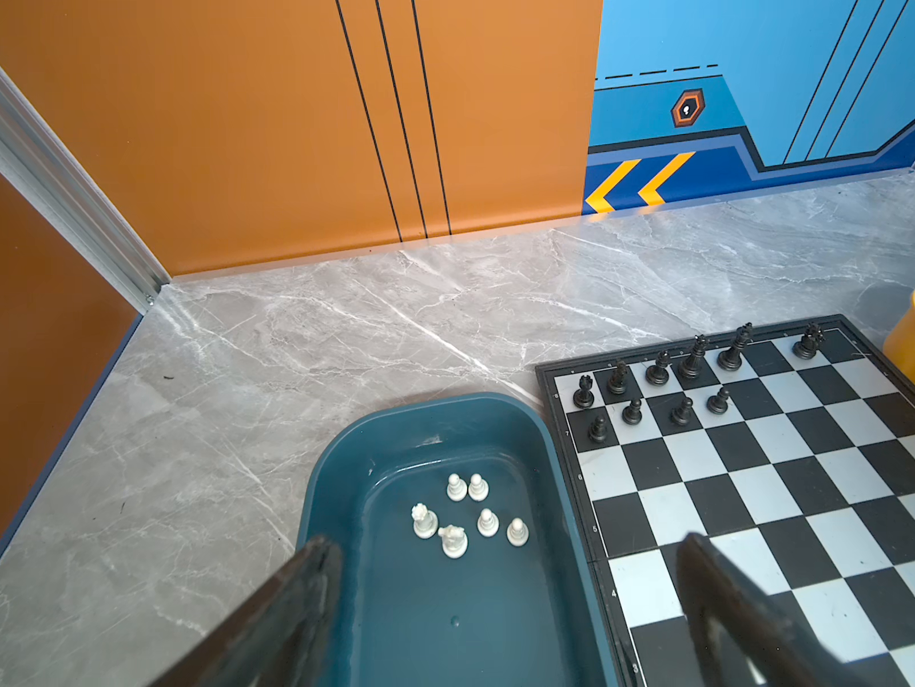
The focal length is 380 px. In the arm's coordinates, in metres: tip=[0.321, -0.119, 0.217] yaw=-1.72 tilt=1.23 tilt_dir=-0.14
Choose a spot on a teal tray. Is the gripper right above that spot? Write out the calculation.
Teal tray: at (424, 410)
Going straight down, the gripper lands at: (510, 664)
Error right in the image ≈ -0.061 m
Error up in the image ≈ 0.134 m
Image right, in the arm's axes = (cos(yaw), sin(yaw)) = (cos(-1.72), sin(-1.72)) = (-0.149, -0.989)
Image up, in the arm's axes = (-sin(yaw), cos(yaw)) = (0.989, -0.149)
Move = error right × image right + error up × image up = -0.061 × (-0.149, -0.989) + 0.134 × (0.989, -0.149) = (0.142, 0.040) m
Goal = tip + move = (0.321, -0.119) + (0.142, 0.040) = (0.463, -0.079) m
Length of the move = √(0.142² + 0.040²) = 0.148 m
Lined up (within 0.02 m)? 0.148 ≥ 0.02, so no
